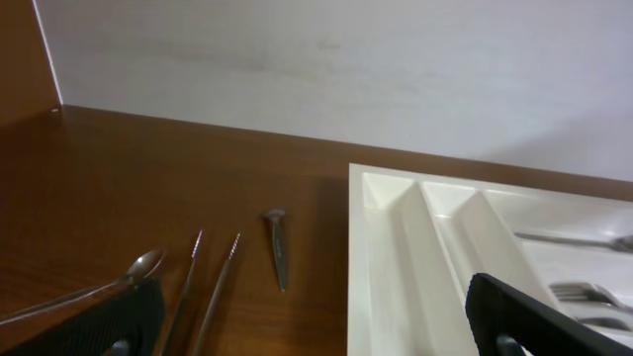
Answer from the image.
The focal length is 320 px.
If someone who confuses left with right were asked to point at the object on the right here, which would they point at, the fork at pixel x=570, y=291 or the spoon at pixel x=145, y=263?
Options: the fork | the spoon
the spoon
Is it wrong to say the spoon at pixel x=145, y=263 isn't to the right of the fork at pixel x=570, y=291?
Options: no | yes
no
